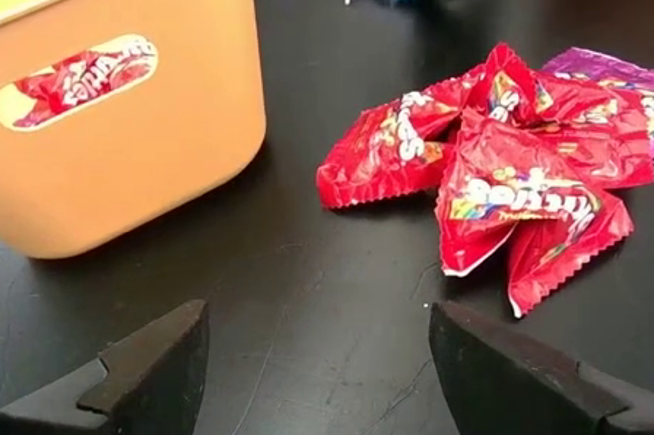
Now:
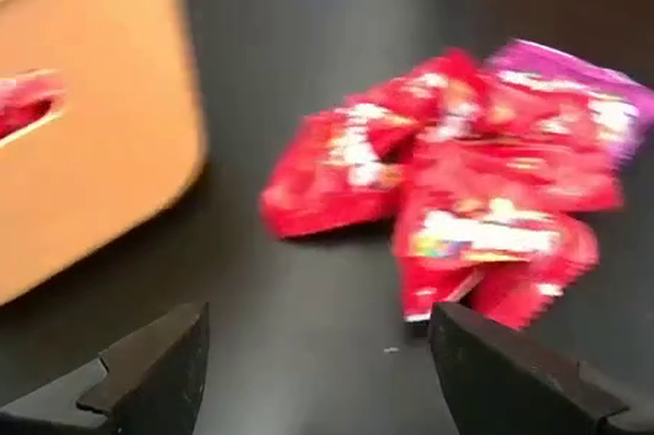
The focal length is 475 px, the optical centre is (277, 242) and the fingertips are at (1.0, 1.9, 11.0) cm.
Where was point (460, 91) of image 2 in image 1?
[506, 83]
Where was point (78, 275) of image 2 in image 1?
[153, 230]
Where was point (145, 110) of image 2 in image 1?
[221, 80]
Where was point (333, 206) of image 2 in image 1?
[381, 179]
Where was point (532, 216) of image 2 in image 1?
[565, 184]
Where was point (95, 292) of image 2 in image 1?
[166, 247]
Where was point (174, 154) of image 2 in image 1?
[243, 125]
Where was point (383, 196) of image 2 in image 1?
[427, 170]
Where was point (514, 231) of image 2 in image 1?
[548, 197]
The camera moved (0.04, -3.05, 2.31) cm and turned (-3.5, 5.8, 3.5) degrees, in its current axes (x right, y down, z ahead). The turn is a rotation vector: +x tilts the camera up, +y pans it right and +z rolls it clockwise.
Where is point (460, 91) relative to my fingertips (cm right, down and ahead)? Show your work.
In image 1: (506, 83)
Lens distortion: small
With the camera's turn undone = (506, 83) rotated by (3.5, -5.8, -3.5) degrees = (443, 45)
Shift in y = 45 - 91 = -46 px
Pixels from centre = 45 - 242 = -197 px
Depth = (focal length × move down - pixels from centre × move ahead) / shift = (475 × (-3.05) - (-197) × 2.31) / (-46) = (-1448.75 - (-455.07)) / (-46) = -993.68 / (-46) = 21.6 cm
Right of the camera ≈ 8.4 cm
Down from the camera ≈ -7.0 cm
Offset = (right, down, depth) - fingertips = (8.4, -7.0, 21.6) - (1.0, 1.9, 11.0) = (7.4, -8.9, 10.6) cm
Between the fingers? no
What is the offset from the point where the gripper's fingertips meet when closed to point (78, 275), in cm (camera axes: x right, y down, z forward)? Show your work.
In image 1: (153, 230)
Lens distortion: small
With the camera's turn undone = (153, 230) rotated by (3.5, -5.8, -3.5) degrees = (98, 209)
Shift in y = 209 - 275 = -66 px
Pixels from centre = 209 - 242 = -33 px
Depth = (focal length × move down - pixels from centre × move ahead) / shift = (475 × (-3.05) - (-33) × 2.31) / (-66) = (-1448.75 - (-76.23)) / (-66) = -1372.52 / (-66) = 20.8 cm
Right of the camera = (x - centre x) × depth / focal length = (78 - 277) × 20.8 / 475 = -8.7 cm
Down from the camera = (y - centre y) × depth / focal length = (275 - 242) × 20.8 / 475 = 1.4 cm
Offset = (right, down, depth) - fingertips = (-8.7, 1.4, 20.8) - (1.0, 1.9, 11.0) = (-9.7, -0.5, 9.8) cm
Between the fingers? no
